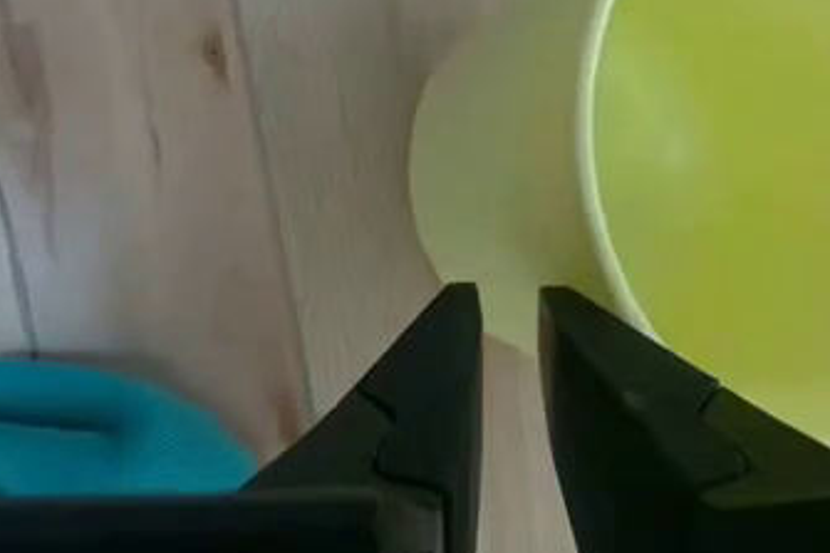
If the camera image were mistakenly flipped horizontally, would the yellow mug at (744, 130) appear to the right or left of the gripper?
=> left
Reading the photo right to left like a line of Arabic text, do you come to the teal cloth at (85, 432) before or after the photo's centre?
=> after
